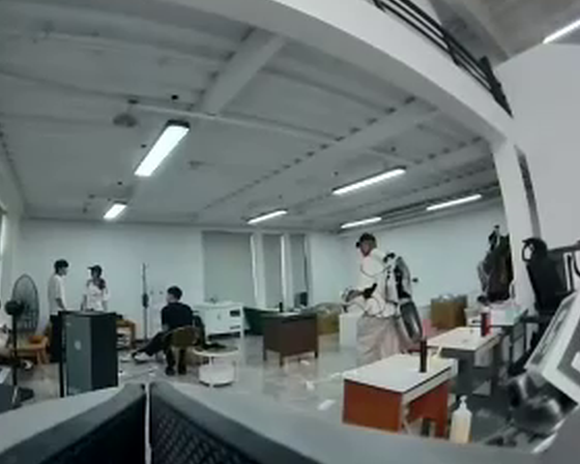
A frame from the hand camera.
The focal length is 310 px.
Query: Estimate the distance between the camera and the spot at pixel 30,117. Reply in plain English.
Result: Measured from the camera, the spot at pixel 30,117 is 201cm away.
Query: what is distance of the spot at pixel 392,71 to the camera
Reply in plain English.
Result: The spot at pixel 392,71 sits 219cm from the camera.
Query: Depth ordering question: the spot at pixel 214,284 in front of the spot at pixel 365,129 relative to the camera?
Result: no
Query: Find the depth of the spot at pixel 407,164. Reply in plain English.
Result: From where the picture was taken, the spot at pixel 407,164 is about 478cm away.
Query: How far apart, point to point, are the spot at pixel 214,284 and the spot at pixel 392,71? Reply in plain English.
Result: As the crow flies, the spot at pixel 214,284 to the spot at pixel 392,71 is 405cm.
